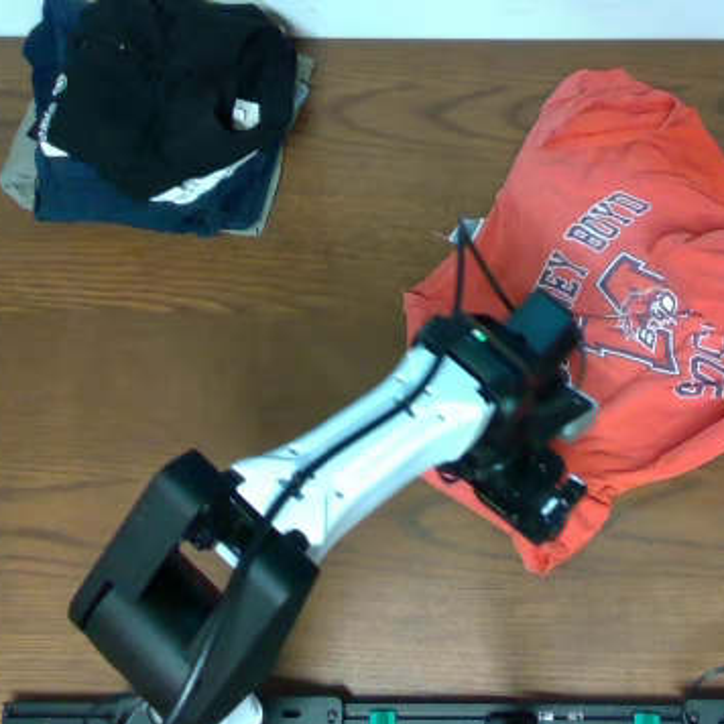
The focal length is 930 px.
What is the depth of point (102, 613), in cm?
46.0
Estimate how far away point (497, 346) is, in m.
0.608
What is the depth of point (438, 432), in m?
0.545
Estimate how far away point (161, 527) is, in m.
0.444
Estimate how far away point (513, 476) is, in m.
0.733
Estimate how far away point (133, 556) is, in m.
0.451
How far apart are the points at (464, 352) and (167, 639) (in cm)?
24.6
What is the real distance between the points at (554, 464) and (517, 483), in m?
0.033
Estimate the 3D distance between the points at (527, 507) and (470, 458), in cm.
6.5
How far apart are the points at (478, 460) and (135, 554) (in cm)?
30.6
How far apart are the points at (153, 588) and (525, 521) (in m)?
0.347
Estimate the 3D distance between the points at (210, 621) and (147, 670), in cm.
4.7
